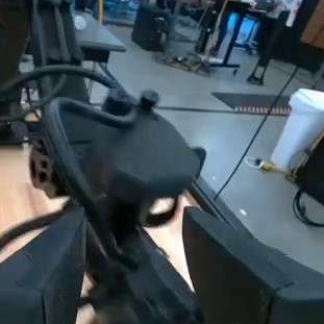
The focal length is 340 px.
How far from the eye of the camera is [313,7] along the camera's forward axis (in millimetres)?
5234

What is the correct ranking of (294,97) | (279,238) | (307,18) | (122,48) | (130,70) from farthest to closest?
(307,18) > (130,70) > (294,97) > (279,238) > (122,48)

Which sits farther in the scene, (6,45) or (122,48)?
(122,48)

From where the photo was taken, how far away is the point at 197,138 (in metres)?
2.932

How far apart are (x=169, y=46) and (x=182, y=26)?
18.60 inches

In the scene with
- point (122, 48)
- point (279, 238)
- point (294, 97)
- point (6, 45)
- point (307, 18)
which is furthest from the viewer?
point (307, 18)

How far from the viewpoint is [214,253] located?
0.087 m

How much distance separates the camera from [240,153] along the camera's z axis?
113.86 inches

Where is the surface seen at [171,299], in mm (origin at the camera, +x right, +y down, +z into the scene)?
(5, 91, 228)

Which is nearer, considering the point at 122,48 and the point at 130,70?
the point at 122,48

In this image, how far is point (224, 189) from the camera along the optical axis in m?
2.354

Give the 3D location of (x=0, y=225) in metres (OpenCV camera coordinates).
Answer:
(-0.250, 0.099, 0.490)

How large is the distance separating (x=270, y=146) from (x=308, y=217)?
3.278 feet

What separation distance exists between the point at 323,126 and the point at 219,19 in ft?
8.642

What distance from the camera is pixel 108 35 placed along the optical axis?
1075 mm

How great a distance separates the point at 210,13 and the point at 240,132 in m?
2.178

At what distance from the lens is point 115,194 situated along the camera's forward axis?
202 mm

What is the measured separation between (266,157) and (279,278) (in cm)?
299.5

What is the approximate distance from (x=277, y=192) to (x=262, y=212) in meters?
0.330

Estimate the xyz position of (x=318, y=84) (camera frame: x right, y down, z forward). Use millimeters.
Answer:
(2069, -1042, 4955)

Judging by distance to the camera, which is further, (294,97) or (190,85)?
(190,85)

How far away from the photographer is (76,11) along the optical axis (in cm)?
127.9

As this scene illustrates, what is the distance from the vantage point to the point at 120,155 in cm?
21.1
